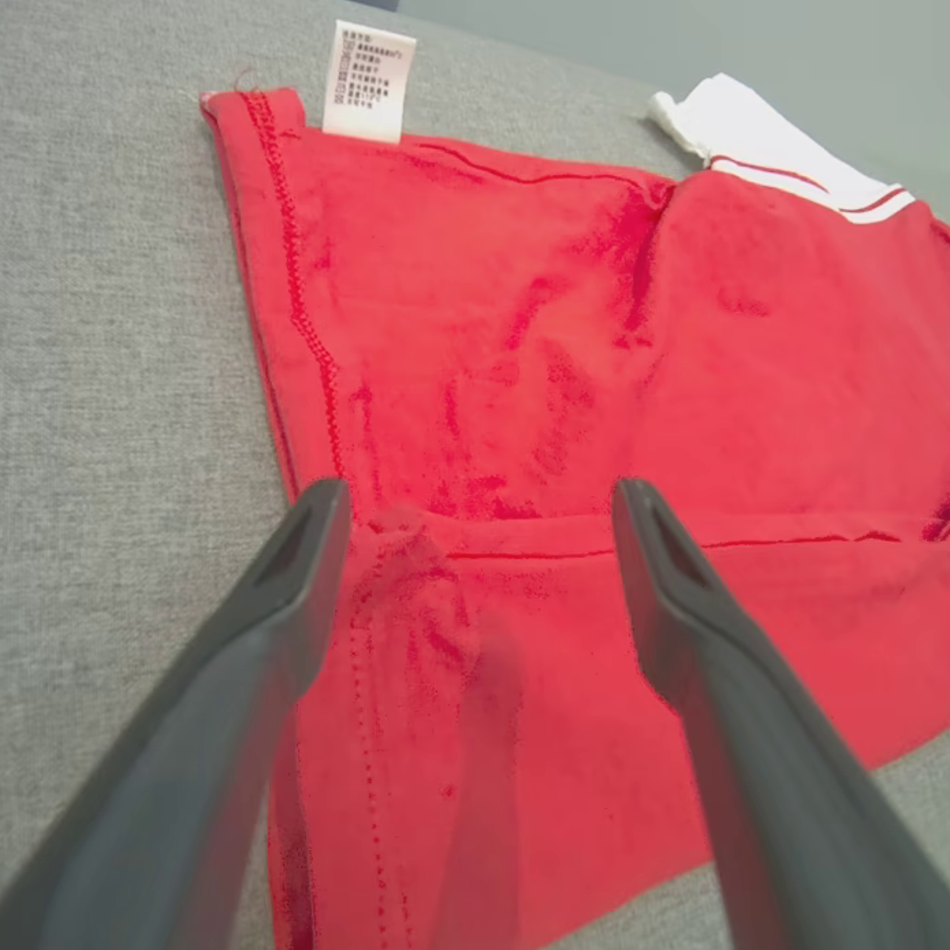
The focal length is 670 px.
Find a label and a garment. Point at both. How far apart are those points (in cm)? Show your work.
Label: at (371, 52), depth ≈ 19.7 cm
Garment: at (547, 326), depth ≈ 20.8 cm
Difference in the image plane ≈ 9.7 cm
Depth difference = 20.8 − 19.7 = 1.1 cm
Distance = √(difference in the image plane² + depth difference²) = √(9.7² + 1.1²) = 9.8 cm
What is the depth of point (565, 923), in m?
0.138
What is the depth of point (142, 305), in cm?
16.4
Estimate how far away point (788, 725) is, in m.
0.066
